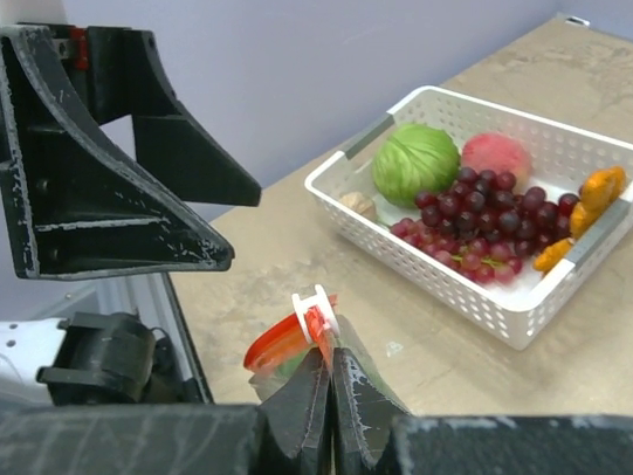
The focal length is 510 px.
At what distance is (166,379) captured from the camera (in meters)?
0.54

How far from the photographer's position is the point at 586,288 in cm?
46.2

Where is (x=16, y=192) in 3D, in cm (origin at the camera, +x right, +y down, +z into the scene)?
(-11.7, -1.8, 20.2)

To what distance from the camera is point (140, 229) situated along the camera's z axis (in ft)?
0.73

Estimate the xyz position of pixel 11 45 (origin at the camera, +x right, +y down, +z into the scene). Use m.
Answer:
(-0.110, -0.069, 0.185)

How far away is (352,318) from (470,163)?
0.21m

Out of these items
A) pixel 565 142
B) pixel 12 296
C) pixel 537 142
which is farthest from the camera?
pixel 12 296

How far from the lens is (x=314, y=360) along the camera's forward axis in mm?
125

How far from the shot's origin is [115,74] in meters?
0.28

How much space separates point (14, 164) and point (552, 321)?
1.410 ft

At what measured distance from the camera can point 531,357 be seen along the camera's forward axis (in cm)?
43.7

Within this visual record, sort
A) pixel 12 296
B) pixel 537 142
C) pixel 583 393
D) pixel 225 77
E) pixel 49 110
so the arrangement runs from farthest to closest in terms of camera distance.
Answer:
pixel 12 296, pixel 225 77, pixel 537 142, pixel 583 393, pixel 49 110

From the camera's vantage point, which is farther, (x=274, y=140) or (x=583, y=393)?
(x=274, y=140)

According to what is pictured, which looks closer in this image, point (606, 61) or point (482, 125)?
point (482, 125)

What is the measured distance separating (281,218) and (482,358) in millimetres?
330

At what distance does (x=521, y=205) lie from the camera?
1.608ft

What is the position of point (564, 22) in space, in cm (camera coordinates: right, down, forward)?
(38.8, -33.6, 76.7)

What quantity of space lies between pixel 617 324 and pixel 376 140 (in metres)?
0.32

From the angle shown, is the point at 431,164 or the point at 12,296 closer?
the point at 431,164

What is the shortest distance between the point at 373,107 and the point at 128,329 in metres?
0.49

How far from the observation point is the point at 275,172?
2.506 feet

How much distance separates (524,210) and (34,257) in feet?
1.39

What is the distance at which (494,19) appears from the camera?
76.6cm
